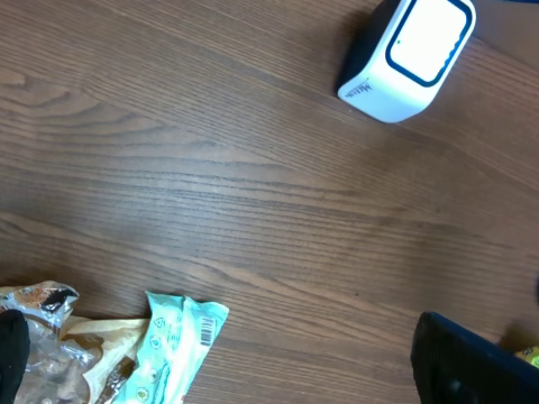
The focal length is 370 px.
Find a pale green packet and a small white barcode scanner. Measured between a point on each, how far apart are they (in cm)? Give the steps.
Pale green packet: pixel (188, 321), depth ≈ 32.7 cm
Small white barcode scanner: pixel (410, 40), depth ≈ 36.4 cm
Difference in the image plane ≈ 34.9 cm
Depth difference = 36.4 − 32.7 = 3.7 cm
Total distance = √(difference in the image plane² + depth difference²) = √(34.9² + 3.7²) = 35.1 cm
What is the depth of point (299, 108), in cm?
41.0
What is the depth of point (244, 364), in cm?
38.6
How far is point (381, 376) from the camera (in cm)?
43.7
